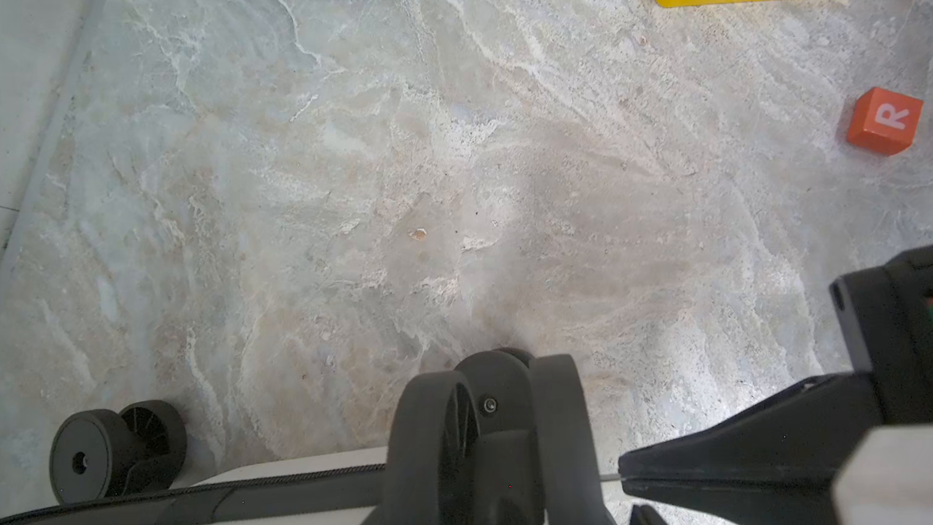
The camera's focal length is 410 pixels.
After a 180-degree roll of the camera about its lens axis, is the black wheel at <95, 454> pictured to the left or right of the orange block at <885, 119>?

right

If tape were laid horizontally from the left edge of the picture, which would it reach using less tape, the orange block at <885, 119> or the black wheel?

the black wheel

